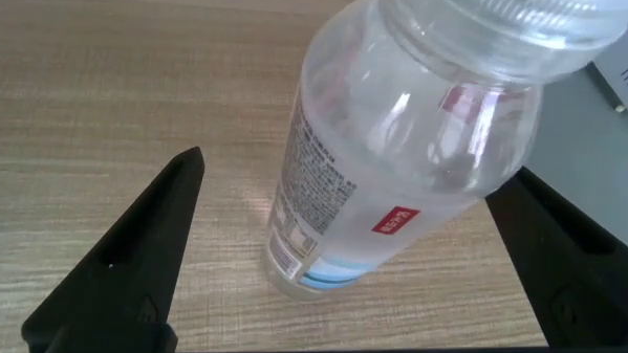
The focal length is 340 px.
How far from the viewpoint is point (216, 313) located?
0.183m

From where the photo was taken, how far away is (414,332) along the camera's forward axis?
0.664 ft

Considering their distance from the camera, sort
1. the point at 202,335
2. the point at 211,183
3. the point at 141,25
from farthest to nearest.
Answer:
1. the point at 141,25
2. the point at 211,183
3. the point at 202,335

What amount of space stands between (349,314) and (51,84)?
0.794 ft

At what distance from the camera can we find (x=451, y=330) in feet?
0.682

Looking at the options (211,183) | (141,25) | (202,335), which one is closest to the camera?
(202,335)

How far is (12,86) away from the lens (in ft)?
0.709

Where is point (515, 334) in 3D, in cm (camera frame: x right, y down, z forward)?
(12.6, 9.9, 21.6)

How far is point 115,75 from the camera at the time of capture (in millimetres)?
236

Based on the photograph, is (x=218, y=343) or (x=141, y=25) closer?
(x=218, y=343)

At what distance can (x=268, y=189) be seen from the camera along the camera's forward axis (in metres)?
0.222

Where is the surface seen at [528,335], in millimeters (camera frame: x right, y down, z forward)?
(135, 101, 217)

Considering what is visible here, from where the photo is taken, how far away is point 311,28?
301 millimetres

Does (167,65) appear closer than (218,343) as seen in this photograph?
No

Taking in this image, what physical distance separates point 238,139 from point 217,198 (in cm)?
4.6

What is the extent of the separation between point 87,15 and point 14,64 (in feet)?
0.211

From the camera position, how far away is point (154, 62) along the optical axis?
0.249m

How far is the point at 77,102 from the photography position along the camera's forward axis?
221 millimetres

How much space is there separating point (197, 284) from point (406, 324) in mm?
123

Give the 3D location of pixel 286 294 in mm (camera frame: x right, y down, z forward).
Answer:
(-15, 66, 191)

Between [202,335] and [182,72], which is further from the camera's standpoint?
[182,72]

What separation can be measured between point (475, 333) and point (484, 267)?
0.145 feet

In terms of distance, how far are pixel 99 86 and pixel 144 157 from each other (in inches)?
2.58
